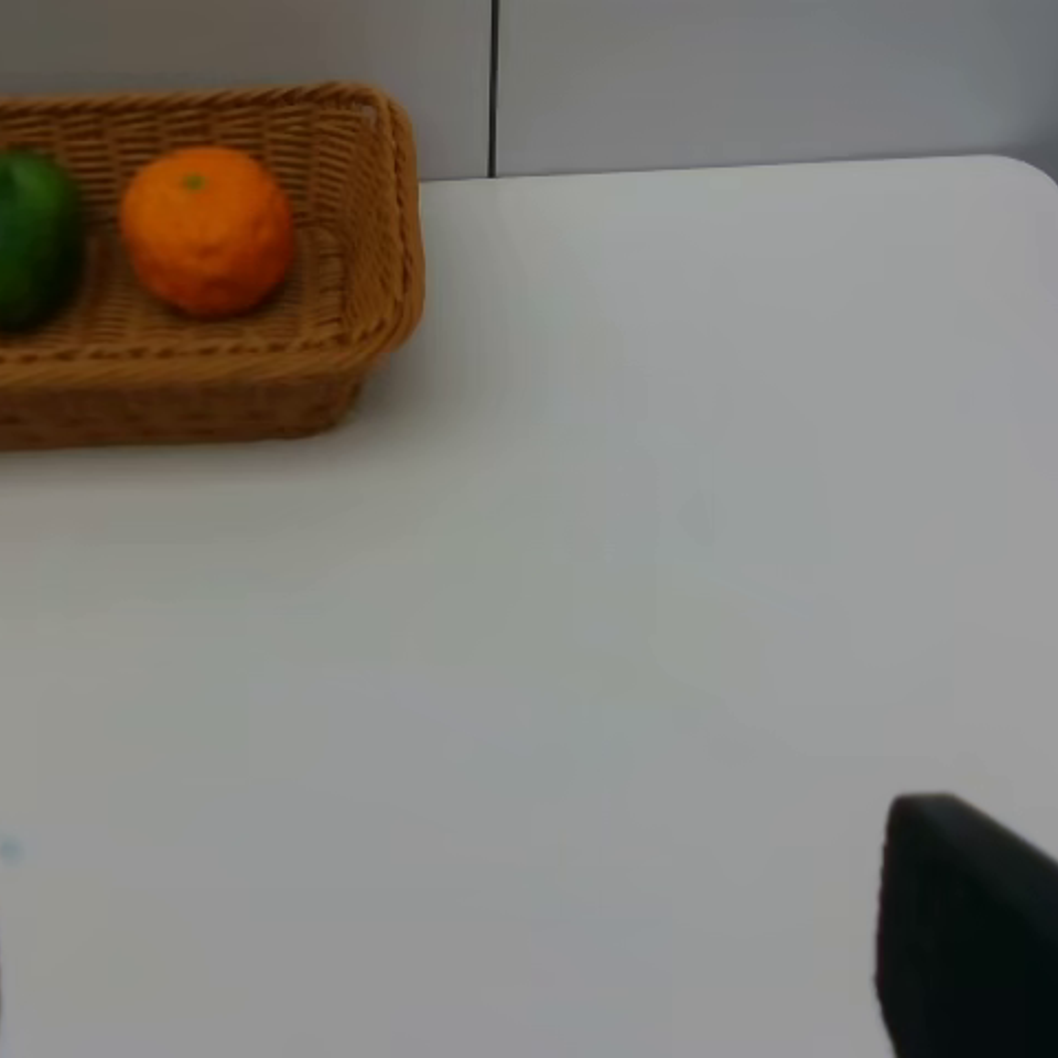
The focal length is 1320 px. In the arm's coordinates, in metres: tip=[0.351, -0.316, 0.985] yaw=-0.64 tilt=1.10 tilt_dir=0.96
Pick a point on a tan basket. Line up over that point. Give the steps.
Tan basket: pixel (62, 397)
Spot straight below the gripper: below the image
Offset right in the image ≈ -0.141 m
Offset up in the image ≈ 0.317 m
Image right, in the arm's axes = (cos(yaw), sin(yaw)) = (cos(-0.64), sin(-0.64)) = (0.802, -0.597)
Image up, in the arm's axes = (-sin(yaw), cos(yaw)) = (0.597, 0.802)
Move = offset right × image right + offset up × image up = -0.141 × (0.802, -0.597) + 0.317 × (0.597, 0.802) = (0.076, 0.338) m
Target = tip + move = (0.351, -0.316) + (0.076, 0.338) = (0.427, 0.022) m
Distance to move = √(0.076² + 0.338²) = 0.346 m
Lined up already (within 0.02 m)? 0.346 ≥ 0.02, so no
